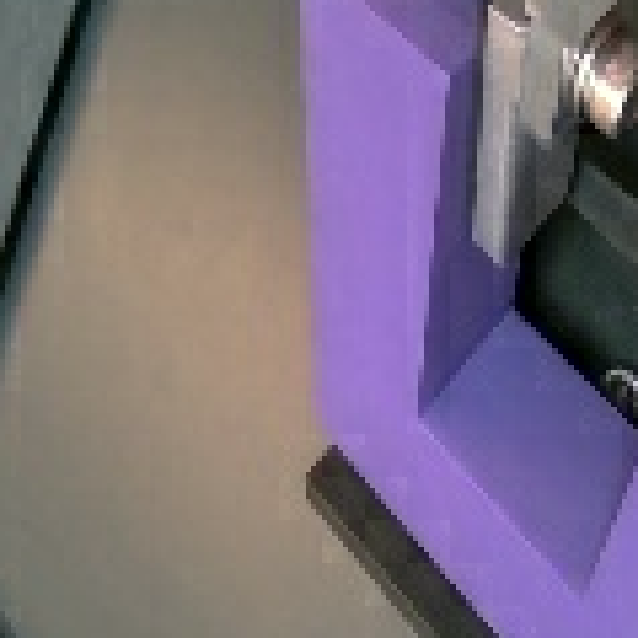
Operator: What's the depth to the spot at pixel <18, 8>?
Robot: Approximately 27.8 cm.
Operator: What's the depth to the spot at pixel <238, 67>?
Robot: Approximately 25.2 cm.
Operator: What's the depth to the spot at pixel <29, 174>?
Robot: Approximately 30.9 cm.
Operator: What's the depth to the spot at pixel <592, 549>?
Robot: Approximately 15.0 cm.
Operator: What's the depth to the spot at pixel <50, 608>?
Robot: Approximately 31.4 cm.
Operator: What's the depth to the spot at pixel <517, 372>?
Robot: Approximately 16.8 cm.
